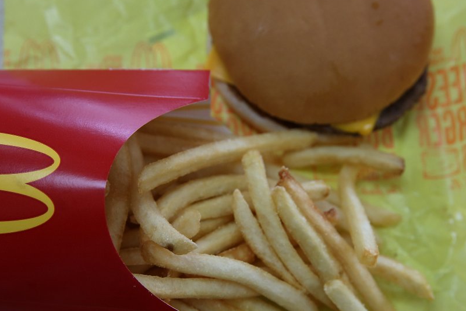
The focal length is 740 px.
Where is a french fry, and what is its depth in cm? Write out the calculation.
Pixel: (219, 156)
Opposite edges: (138, 178), (313, 133)
Size in pixels = sqrt((313 - 138)^2 + (178 - 133)^2) = 181 px
Actual size: about 7.2 cm
Distance = focal length * actual size / size in pixels = 740 * 7.2 / 181 = 29.4 cm
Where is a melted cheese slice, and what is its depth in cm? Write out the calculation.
Pixel: (346, 126)
Opposite edges: (206, 63), (373, 130)
Size in pixels = sqrt((373 - 206)^2 + (130 - 63)^2) = 180 px
Actual size: about 8.3 cm
Distance = focal length * actual size / size in pixels = 740 * 8.3 / 180 = 34.1 cm
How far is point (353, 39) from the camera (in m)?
0.32
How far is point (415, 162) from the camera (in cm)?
35.4
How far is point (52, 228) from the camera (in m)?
0.26
